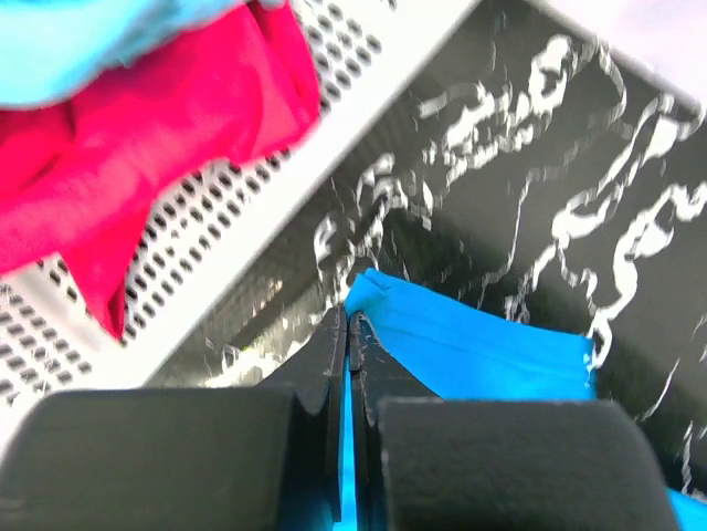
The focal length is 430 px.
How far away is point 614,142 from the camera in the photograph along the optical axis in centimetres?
25.7

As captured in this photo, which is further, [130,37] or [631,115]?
[631,115]

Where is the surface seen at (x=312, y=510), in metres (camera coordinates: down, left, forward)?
(0.034, 0.006, 0.061)

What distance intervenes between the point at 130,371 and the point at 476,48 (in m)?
0.30

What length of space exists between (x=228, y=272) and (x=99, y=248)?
0.253ft

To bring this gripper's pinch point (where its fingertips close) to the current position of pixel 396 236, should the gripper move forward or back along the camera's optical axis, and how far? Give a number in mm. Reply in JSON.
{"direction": "forward", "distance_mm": 118}

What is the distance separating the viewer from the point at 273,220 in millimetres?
272

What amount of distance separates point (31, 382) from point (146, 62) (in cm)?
22.3

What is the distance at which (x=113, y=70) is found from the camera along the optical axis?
218mm

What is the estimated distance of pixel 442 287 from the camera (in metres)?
0.27

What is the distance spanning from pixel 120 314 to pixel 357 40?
0.23m

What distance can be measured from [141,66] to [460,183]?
0.19 m

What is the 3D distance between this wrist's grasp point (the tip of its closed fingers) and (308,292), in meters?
0.13

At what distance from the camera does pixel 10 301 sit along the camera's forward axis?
28.6 cm

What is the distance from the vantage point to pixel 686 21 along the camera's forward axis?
9.82 inches

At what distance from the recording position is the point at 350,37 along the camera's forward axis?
0.27 m

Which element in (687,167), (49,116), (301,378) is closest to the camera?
(301,378)

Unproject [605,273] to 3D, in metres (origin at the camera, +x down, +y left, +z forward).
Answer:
(0.003, -0.151, 0.257)

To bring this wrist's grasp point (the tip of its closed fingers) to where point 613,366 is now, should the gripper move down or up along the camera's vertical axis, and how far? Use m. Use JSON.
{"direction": "down", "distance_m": 0.039}

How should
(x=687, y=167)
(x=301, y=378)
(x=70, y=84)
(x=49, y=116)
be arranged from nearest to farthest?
(x=301, y=378)
(x=70, y=84)
(x=49, y=116)
(x=687, y=167)

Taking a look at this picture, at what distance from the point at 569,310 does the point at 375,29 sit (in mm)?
209

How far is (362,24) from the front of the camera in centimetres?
26.4

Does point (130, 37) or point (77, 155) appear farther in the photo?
point (77, 155)

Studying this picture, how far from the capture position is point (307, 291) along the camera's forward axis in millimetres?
272

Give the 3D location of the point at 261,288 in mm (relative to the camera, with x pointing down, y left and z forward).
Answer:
(12, 60, 274)

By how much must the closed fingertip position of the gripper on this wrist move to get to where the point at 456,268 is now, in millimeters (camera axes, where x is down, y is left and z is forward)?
(-20, -64, 115)

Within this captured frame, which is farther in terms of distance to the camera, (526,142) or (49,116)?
(526,142)
